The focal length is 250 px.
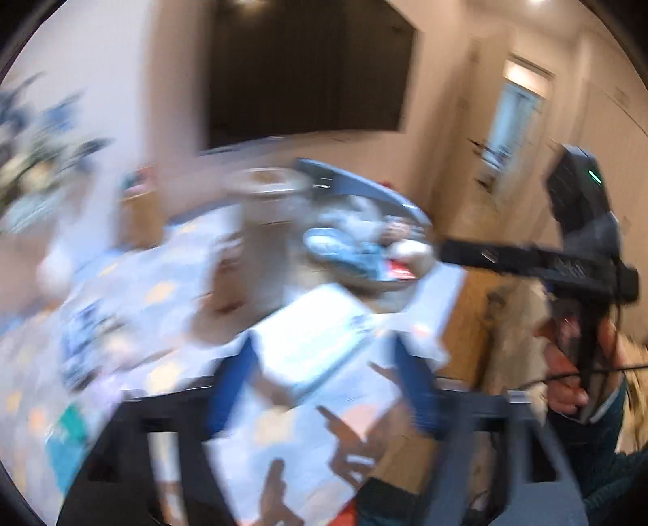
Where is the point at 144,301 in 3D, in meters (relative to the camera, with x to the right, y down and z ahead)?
(-0.266, 0.048, 0.306)

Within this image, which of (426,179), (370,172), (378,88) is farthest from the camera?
(426,179)

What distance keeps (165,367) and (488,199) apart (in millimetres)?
4761

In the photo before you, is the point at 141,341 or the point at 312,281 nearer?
the point at 141,341

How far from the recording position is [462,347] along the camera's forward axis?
49.52 inches

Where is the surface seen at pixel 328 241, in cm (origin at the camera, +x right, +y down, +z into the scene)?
(1.3, -5.1, 44.4)

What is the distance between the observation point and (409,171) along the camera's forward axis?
67.09 inches

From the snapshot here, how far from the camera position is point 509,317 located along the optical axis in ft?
3.379

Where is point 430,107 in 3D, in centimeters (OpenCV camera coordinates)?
(80.5, -119.3, 141.7)

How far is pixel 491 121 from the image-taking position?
3.758 feet

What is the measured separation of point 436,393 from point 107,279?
47.7cm

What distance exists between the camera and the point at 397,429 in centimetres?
22.9

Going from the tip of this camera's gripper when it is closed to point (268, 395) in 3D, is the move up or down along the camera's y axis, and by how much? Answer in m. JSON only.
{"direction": "down", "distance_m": 0.103}

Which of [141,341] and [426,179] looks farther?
[426,179]

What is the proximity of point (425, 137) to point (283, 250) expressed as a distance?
6.304 ft

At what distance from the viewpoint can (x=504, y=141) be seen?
121.24 inches

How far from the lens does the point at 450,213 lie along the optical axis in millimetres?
1953

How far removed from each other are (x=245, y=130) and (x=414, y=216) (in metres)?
0.391

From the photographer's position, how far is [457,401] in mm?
67

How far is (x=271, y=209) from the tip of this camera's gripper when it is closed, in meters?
0.114

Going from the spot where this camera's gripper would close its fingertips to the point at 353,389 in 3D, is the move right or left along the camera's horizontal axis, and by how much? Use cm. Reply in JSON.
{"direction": "right", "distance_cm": 3.8}

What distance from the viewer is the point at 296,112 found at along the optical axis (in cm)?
49.9

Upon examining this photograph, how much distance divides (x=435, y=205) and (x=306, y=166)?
2142 millimetres

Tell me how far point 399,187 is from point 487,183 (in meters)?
3.315

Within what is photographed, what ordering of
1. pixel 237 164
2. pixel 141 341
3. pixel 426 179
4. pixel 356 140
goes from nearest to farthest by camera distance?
pixel 141 341, pixel 237 164, pixel 356 140, pixel 426 179

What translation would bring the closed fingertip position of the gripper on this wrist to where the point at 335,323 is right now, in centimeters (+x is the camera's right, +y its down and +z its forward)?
(1.6, 2.3, 13.8)

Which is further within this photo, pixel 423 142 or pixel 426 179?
pixel 426 179
